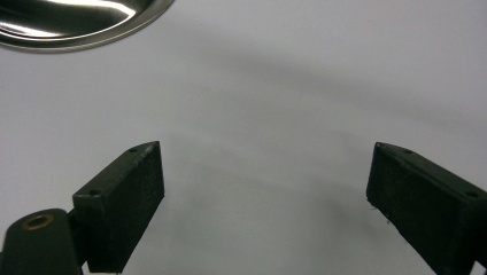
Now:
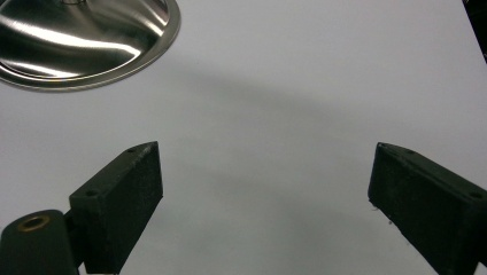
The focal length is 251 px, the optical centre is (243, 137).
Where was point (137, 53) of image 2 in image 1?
[132, 12]
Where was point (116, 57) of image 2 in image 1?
[110, 16]
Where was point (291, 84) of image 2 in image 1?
[303, 48]
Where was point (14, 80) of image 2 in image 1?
[1, 40]
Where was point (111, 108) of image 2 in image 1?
[105, 71]
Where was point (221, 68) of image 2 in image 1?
[226, 29]
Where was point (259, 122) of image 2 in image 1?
[266, 88]
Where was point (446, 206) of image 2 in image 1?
on the gripper
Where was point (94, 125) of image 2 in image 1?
[86, 89]
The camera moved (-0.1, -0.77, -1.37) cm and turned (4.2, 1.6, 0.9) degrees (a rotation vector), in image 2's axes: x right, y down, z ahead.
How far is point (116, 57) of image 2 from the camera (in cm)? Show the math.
In image 1: (110, 16)
Lens distortion: small
Corrected for the turn = (110, 16) rotated by (-4.2, -1.6, -0.9) degrees = (104, 38)
Shift in y = 38 - 57 = -19 px
Pixels from centre = 38 - 137 = -99 px
Depth = (focal length * move down - pixels from centre * move ahead) / shift = (251 * (-0.77) - (-99) * (-1.37)) / (-19) = (-193.27 - 135.63) / (-19) = -328.9 / (-19) = 17.3 cm
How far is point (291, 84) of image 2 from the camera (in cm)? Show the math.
In image 1: (303, 48)
Lens distortion: small
Corrected for the turn = (303, 48) rotated by (-4.2, -1.6, -0.9) degrees = (293, 68)
Shift in y = 68 - 84 = -16 px
Pixels from centre = 68 - 137 = -69 px
Depth = (focal length * move down - pixels from centre * move ahead) / shift = (251 * (-0.77) - (-69) * (-1.37)) / (-16) = (-193.27 - 94.53) / (-16) = -287.8 / (-16) = 18.0 cm
